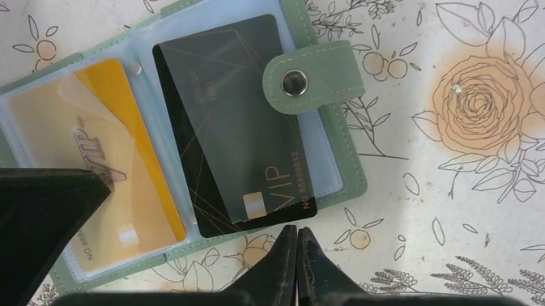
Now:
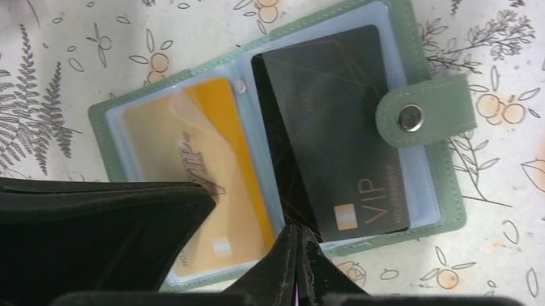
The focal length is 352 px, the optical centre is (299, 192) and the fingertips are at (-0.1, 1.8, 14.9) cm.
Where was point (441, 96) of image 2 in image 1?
[323, 58]
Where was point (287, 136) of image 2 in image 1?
[190, 125]
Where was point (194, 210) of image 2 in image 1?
[84, 195]
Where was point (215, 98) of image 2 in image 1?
[108, 79]
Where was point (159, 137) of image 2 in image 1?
[50, 123]
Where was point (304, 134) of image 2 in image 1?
[209, 123]
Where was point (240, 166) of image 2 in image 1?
[140, 149]
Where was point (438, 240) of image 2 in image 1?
[346, 202]
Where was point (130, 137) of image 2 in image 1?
[20, 125]
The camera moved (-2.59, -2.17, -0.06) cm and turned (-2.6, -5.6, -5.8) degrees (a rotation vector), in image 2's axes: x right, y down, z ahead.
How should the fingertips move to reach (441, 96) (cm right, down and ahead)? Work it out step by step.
In image 1: (323, 58)
Lens distortion: small
Without the rotation = (323, 58) rotated by (2.6, 5.6, 5.8) degrees = (373, 42)
Shift in x = 373 - 441 = -68 px
Pixels from centre = 373 - 299 = 74 px
Depth = (focal length * move right - pixels from centre * move ahead) / shift = (352 * (-2.59) - 74 * (-0.06)) / (-68) = (-911.68 - (-4.44)) / (-68) = -907.24 / (-68) = 13.3 cm
Right of the camera = (x - centre x) * depth / focal length = (441 - 299) * 13.3 / 352 = 5.4 cm
Down from the camera = (y - centre y) * depth / focal length = (96 - 192) * 13.3 / 352 = -3.6 cm
From the fingertips = (right, down, depth) - fingertips = (5.4, -3.6, 13.3) - (-0.1, 1.8, 14.9) = (5.5, -5.4, -1.6) cm
If I closed now, would that point be between the fingertips? no
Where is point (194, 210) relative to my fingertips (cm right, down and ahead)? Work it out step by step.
In image 1: (84, 195)
Lens distortion: small
Without the rotation = (84, 195) rotated by (2.6, 5.6, 5.8) degrees = (130, 160)
Shift in x = 130 - 194 = -64 px
Pixels from centre = 130 - 299 = -169 px
Depth = (focal length * move right - pixels from centre * move ahead) / shift = (352 * (-2.59) - (-169) * (-0.06)) / (-64) = (-911.68 - 10.14) / (-64) = -921.82 / (-64) = 14.4 cm
Right of the camera = (x - centre x) * depth / focal length = (194 - 299) * 14.4 / 352 = -4.3 cm
Down from the camera = (y - centre y) * depth / focal length = (210 - 192) * 14.4 / 352 = 0.7 cm
From the fingertips = (right, down, depth) - fingertips = (-4.3, 0.7, 14.4) - (-0.1, 1.8, 14.9) = (-4.2, -1.1, -0.5) cm
If I closed now, would that point be between the fingertips? maybe
